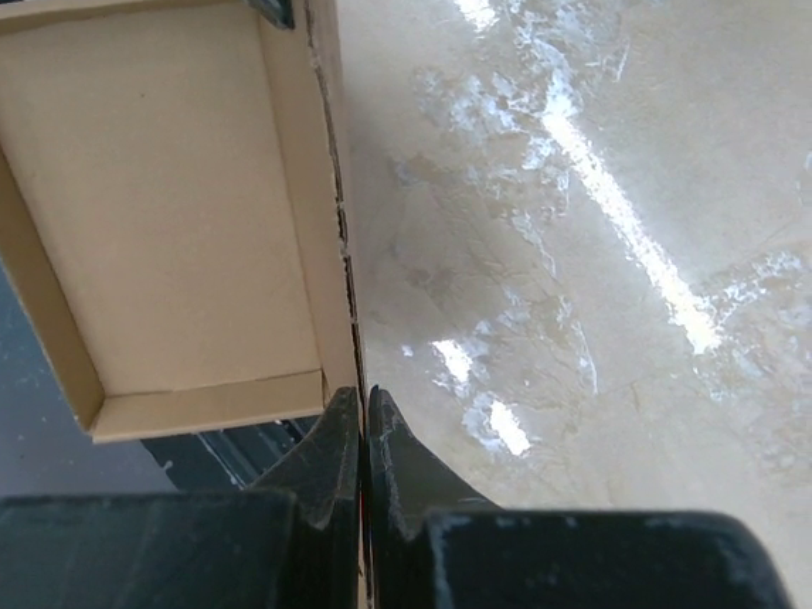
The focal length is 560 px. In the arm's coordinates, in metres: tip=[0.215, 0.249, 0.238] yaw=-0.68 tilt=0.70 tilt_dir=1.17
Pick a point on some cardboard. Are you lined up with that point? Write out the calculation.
Cardboard: pixel (139, 135)
Where the gripper would land, going straight down: (446, 279)
Error right in the picture ≈ -0.123 m
Error up in the picture ≈ 0.079 m
Picture right, in the arm's axes = (cos(yaw), sin(yaw)) = (cos(-0.68), sin(-0.68)) = (0.778, -0.629)
Picture up, in the arm's axes = (-sin(yaw), cos(yaw)) = (0.629, 0.778)
Move = error right × picture right + error up × picture up = -0.123 × (0.778, -0.629) + 0.079 × (0.629, 0.778) = (-0.046, 0.139) m
Goal = tip + move = (0.215, 0.249) + (-0.046, 0.139) = (0.169, 0.388) m
Length of the move = √((-0.046)² + 0.139²) = 0.146 m
Lined up (within 0.02 m)? 0.146 ≥ 0.02, so no
